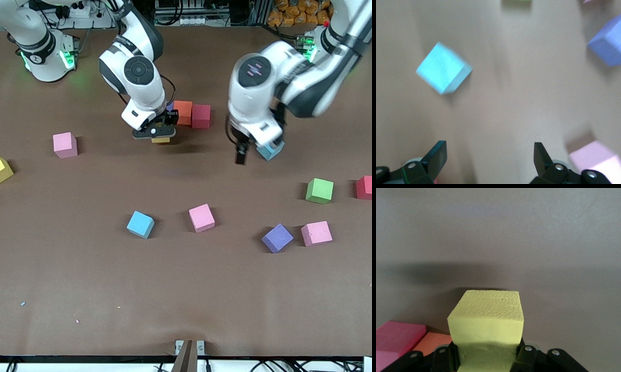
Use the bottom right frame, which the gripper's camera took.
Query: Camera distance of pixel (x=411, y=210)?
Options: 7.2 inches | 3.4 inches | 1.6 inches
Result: 7.2 inches
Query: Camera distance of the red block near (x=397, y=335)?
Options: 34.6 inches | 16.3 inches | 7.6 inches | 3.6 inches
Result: 7.6 inches
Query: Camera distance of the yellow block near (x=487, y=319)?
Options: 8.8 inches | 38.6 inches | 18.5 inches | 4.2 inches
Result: 4.2 inches
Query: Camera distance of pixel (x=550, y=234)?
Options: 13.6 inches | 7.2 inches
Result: 7.2 inches
